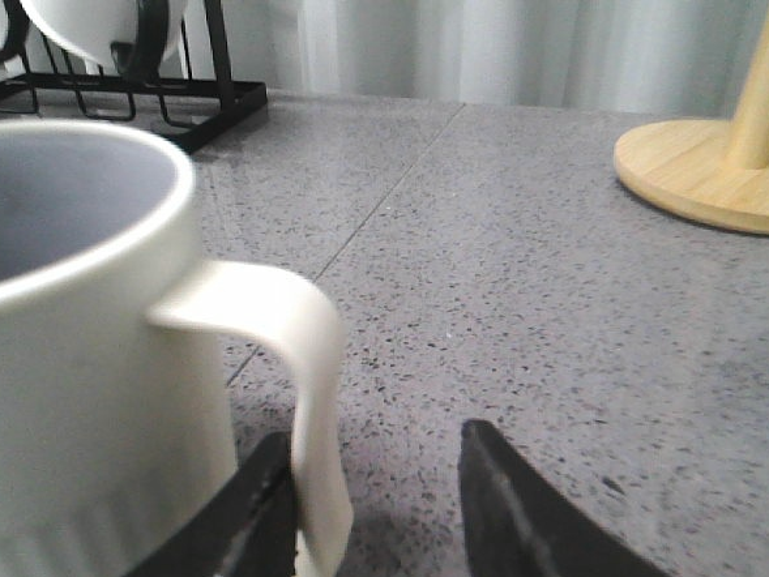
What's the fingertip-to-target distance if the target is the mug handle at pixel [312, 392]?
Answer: About 2.7 cm.
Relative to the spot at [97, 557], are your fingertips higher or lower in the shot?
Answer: Higher.
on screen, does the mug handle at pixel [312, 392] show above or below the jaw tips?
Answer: Above.
